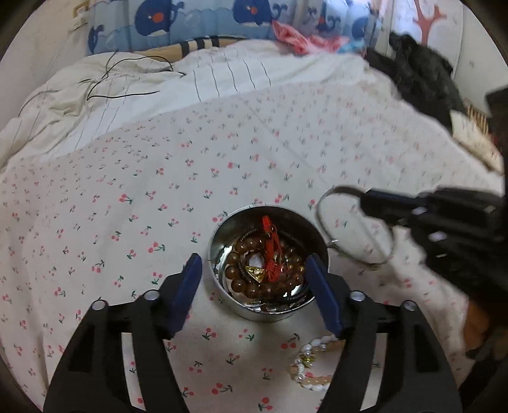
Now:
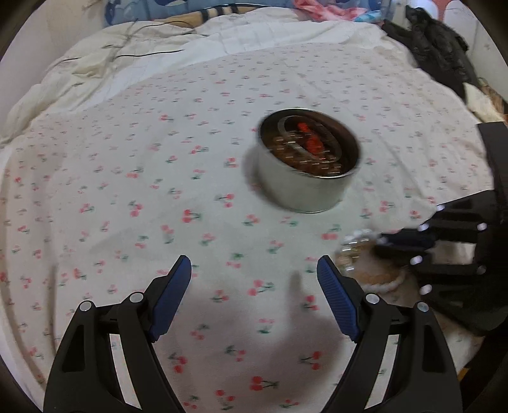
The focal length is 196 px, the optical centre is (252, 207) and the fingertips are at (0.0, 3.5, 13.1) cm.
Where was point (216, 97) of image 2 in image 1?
[178, 167]
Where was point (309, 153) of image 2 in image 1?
[265, 274]
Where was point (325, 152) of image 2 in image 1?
[287, 254]
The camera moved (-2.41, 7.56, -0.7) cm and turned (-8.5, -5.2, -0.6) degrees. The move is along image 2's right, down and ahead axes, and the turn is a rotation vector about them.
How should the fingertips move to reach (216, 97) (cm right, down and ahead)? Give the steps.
Match in image 1: (178, 167)
Lens distortion: too large to triangulate
Estimated depth: about 26.9 cm
Right of the camera: about -5.7 cm
Down from the camera: about -17.3 cm
From the fingertips = (right, down, depth) - fingertips = (-5.7, -17.3, 26.9) - (0.0, 3.5, 13.1) = (-5.7, -20.8, 13.8) cm
If I closed now, would that point be between the fingertips? no
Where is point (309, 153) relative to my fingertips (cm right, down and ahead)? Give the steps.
Match in image 1: (265, 274)
Lens distortion: small
Corrected for the turn = (265, 274) rotated by (8.5, 5.2, 0.6) degrees = (282, 244)
Disparity in y = 244 - 153 = 91 px
Pixels from centre = 244 - 207 = 37 px
Depth = (focal length * move down - pixels from centre * move ahead) / disparity = (196 * 7.56 - 37 * (-0.7)) / 91 = (1481.76 - (-25.9)) / 91 = 1507.66 / 91 = 16.6 cm
Right of the camera: about 5.1 cm
Down from the camera: about -4.8 cm
From the fingertips = (right, down, depth) - fingertips = (5.1, -4.8, 16.6) - (0.0, 3.5, 13.1) = (5.1, -8.3, 3.5) cm
If I closed now, would that point be between the fingertips? no
